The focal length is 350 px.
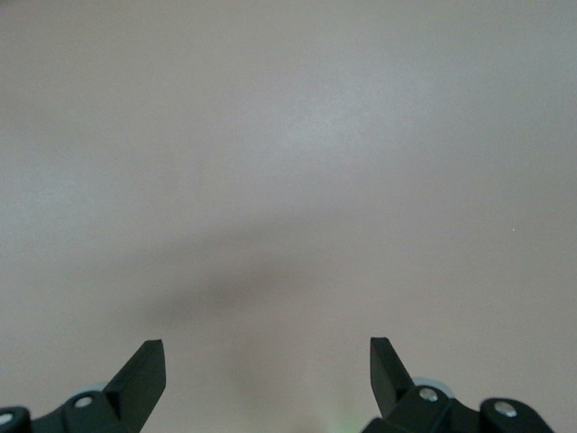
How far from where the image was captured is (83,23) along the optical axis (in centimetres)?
58.6

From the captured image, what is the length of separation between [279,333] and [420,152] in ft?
1.38

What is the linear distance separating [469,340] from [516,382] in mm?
131

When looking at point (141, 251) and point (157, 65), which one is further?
point (141, 251)

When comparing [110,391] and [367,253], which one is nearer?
[110,391]

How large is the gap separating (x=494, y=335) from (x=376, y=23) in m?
0.61

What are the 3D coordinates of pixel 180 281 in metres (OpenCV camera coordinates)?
(-0.205, 0.119, 0.650)

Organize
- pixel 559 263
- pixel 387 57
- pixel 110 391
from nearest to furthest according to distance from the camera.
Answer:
pixel 110 391
pixel 387 57
pixel 559 263

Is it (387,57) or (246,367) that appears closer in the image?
(387,57)

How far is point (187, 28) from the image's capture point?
58.5 centimetres

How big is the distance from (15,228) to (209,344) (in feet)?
1.37

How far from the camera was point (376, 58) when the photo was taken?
58.8 cm

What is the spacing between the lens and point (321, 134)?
1.995 ft

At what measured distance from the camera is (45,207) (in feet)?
2.07

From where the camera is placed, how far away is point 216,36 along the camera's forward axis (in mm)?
586

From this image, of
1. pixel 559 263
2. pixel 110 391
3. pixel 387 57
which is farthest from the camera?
pixel 559 263

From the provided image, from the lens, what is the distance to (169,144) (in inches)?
24.17

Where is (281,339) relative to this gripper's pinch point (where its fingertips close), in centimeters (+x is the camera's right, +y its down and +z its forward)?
(-0.6, 17.2, 49.9)

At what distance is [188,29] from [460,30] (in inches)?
17.97

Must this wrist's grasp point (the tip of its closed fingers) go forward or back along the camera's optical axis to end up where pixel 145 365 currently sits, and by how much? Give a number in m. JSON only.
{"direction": "back", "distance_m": 0.032}

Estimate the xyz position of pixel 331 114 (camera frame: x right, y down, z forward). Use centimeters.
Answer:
(7.0, -17.9, 60.2)

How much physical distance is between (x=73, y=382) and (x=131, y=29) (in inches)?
26.43

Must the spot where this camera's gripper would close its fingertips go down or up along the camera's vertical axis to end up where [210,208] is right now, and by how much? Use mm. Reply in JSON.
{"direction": "up", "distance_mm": 76}

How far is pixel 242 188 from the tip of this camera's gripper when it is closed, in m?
0.48

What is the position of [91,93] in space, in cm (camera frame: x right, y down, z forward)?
(-34.7, -21.7, 60.2)

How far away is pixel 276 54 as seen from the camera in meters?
0.59

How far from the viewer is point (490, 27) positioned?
57.8 centimetres
